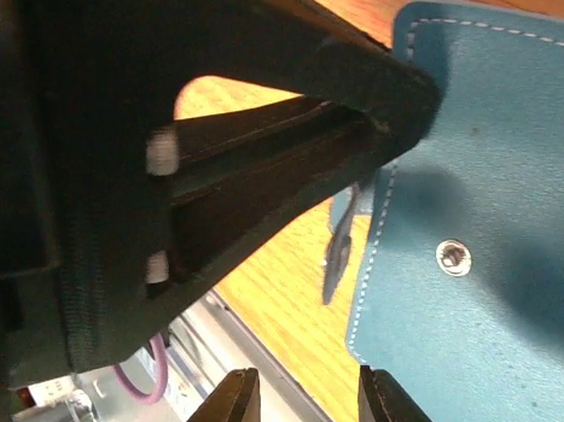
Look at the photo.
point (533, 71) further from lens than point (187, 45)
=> yes
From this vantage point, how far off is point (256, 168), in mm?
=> 95
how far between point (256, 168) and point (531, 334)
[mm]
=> 67
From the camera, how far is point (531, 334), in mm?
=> 95
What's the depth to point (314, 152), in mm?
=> 96
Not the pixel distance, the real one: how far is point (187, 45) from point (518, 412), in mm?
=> 104
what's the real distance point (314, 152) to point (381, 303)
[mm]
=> 57
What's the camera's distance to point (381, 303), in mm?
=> 133
